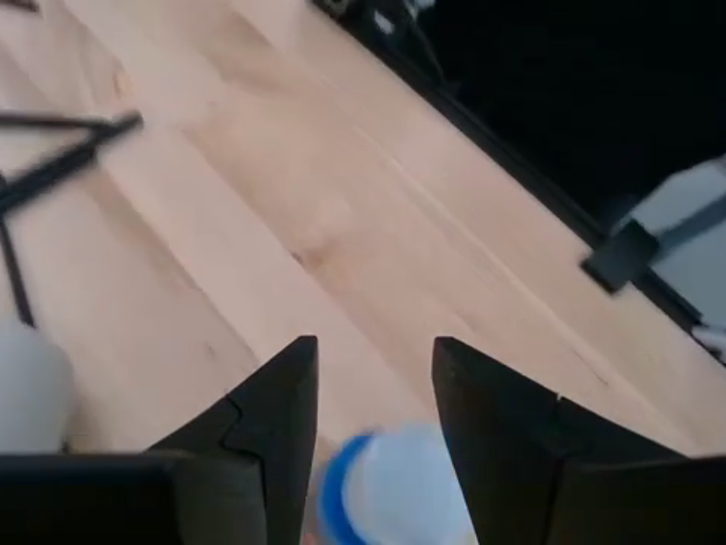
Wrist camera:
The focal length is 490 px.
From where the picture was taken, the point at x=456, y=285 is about 25.8 centimetres away.
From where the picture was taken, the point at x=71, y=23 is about 28.0 centimetres away.
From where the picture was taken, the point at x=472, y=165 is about 30.8 centimetres away.
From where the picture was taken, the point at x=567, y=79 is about 31.7 centimetres away.
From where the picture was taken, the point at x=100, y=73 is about 26.7 centimetres away.
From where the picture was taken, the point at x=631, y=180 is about 32.9 centimetres away.
